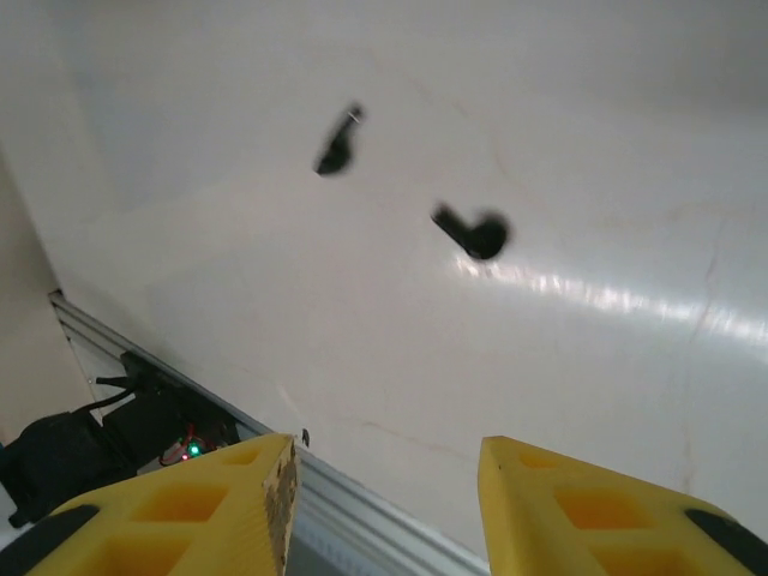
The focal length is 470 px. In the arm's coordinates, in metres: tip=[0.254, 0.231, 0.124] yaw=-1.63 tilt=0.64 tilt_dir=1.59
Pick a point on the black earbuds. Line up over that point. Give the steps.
Black earbuds: at (337, 143)
Spot straight below the gripper: (567, 264)
Error right in the image: about -0.104 m
Error up in the image: about 0.030 m
Image right, in the arm's axes = (cos(yaw), sin(yaw)) = (cos(-1.63), sin(-1.63)) = (-0.059, -0.998)
Image up, in the arm's axes = (-sin(yaw), cos(yaw)) = (0.998, -0.059)
Move = error right * image right + error up * image up = -0.104 * (-0.059, -0.998) + 0.030 * (0.998, -0.059) = (0.036, 0.102) m
New position = tip + move = (0.254, 0.231) + (0.036, 0.102) = (0.290, 0.333) m
Distance to move = sqrt(0.036^2 + 0.102^2) = 0.108 m
Already lined up (within 0.02 m)? 0.108 >= 0.02, so no
